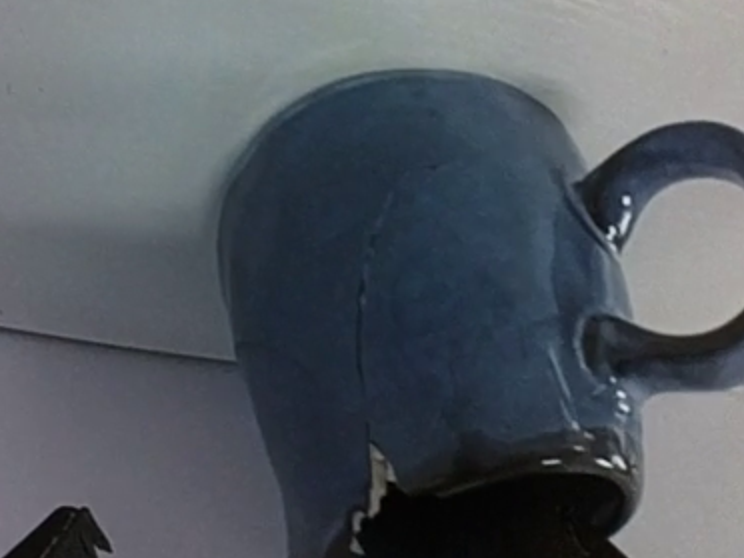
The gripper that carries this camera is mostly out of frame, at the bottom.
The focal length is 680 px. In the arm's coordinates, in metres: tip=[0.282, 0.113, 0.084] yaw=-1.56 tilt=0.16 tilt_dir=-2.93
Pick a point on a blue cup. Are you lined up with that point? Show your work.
Blue cup: pixel (449, 367)
Going straight down, the gripper lands at: (316, 474)
Offset right in the picture ≈ 0.020 m
Offset up in the picture ≈ 0.019 m
Picture right, in the arm's axes = (cos(yaw), sin(yaw)) = (cos(-1.56), sin(-1.56)) = (0.011, -1.000)
Picture up, in the arm's axes = (-sin(yaw), cos(yaw)) = (1.000, 0.011)
Move = offset right · picture right + offset up · picture up = 0.020 · (0.011, -1.000) + 0.019 · (1.000, 0.011) = (0.019, -0.020) m
New position = tip + move = (0.282, 0.113) + (0.019, -0.020) = (0.301, 0.093) m
Length of the move = √(0.019² + (-0.020)²) = 0.028 m
Lined up (within 0.02 m)? 0.028 ≥ 0.02, so no
